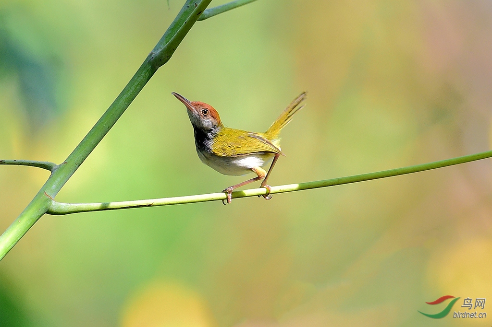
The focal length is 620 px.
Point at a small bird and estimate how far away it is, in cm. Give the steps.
Pixel: (238, 143)
Edge pixels: (194, 131), (284, 155)
Apparent size = √((284 − 194)² + (155 − 131)²) = 93 px
Physical size ≈ 5.9 cm
Distance from the camera = focal length × physical size ÷ apparent size = 620 × 5.9 ÷ 93 = 39.3 cm
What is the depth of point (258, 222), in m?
0.56
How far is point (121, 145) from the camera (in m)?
0.55
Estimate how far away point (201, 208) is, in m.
0.55
